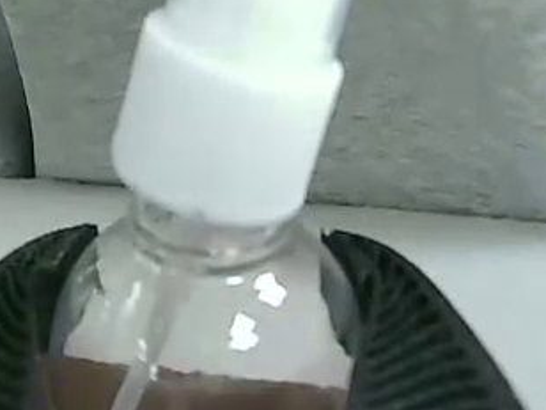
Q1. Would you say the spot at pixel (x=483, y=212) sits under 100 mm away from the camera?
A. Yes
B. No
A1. B.

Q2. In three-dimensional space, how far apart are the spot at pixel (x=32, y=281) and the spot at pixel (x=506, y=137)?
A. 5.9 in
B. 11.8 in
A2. A.

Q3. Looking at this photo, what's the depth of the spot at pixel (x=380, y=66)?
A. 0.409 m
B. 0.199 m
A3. B.

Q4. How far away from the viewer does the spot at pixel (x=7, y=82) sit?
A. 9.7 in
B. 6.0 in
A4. A.

